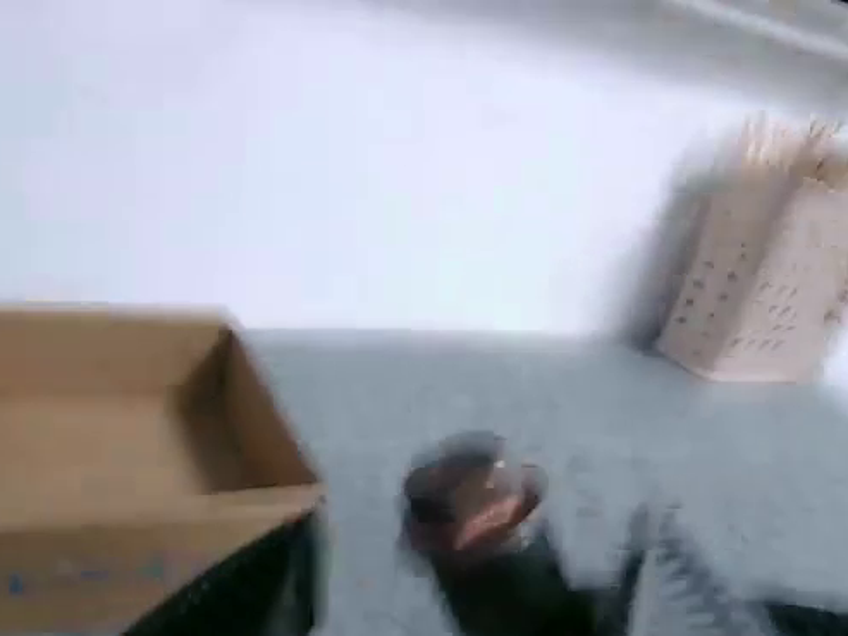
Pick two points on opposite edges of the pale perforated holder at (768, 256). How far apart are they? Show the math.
True size ≈ 20.1 cm
Edge pixels: (735, 381), (832, 147)
Apparent size = sqrt((832 - 735)^2 + (381 - 147)^2) = 253 px
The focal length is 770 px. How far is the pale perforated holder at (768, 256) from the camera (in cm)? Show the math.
Depth = focal length * true size / apparent size = 770 * 20.1 / 253 = 61.2 cm
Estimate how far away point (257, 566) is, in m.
0.114
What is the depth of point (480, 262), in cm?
57.9
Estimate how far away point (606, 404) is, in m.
0.575
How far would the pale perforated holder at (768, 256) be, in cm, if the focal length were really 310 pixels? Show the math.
Depth = focal length * true size / apparent size = 310 * 20.1 / 253 = 24.6 cm
